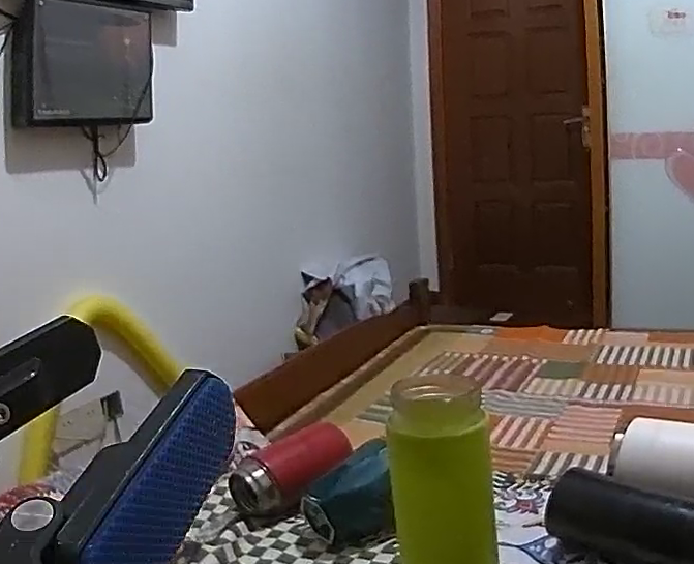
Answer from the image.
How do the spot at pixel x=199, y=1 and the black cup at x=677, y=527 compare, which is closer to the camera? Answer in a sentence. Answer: For the spot at pixel x=199, y=1 versus the black cup at x=677, y=527, closer to the camera is the black cup at x=677, y=527.
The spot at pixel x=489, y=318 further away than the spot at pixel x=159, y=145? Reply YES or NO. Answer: YES.
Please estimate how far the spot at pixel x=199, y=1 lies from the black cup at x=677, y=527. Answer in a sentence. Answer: The Euclidean distance from the spot at pixel x=199, y=1 to the black cup at x=677, y=527 measures 1.86m.
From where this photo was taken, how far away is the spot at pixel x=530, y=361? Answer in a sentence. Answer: The depth of the spot at pixel x=530, y=361 is 1.41m.
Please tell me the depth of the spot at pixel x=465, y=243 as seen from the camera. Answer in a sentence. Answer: The camera's distance to the spot at pixel x=465, y=243 comes out to 3.22m.
